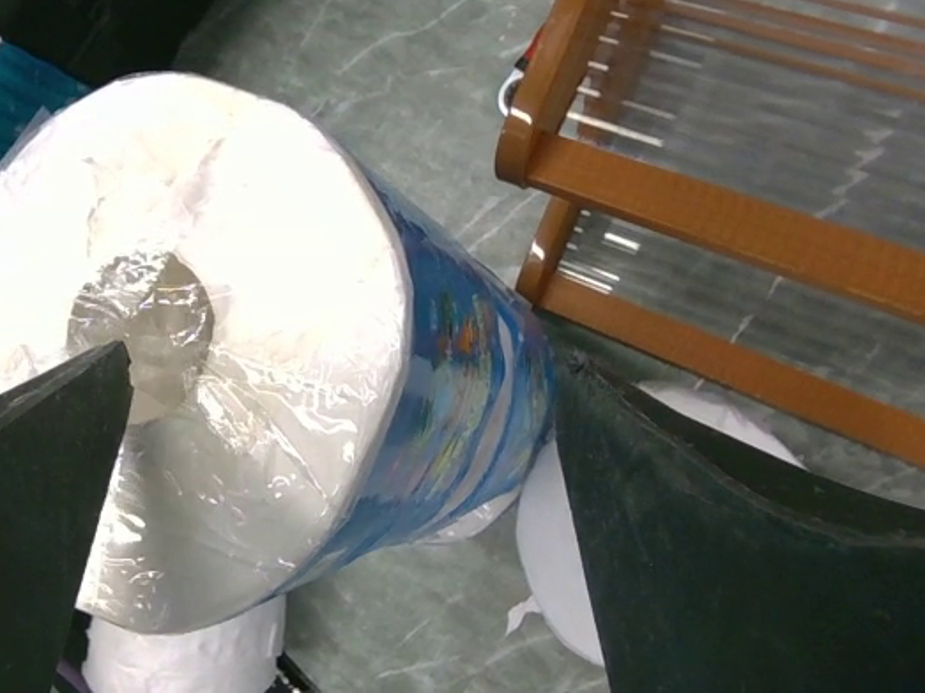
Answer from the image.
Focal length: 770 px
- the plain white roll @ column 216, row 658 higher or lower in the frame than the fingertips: Lower
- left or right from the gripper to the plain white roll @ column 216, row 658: Left
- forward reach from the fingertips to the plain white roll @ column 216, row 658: 1.3 cm
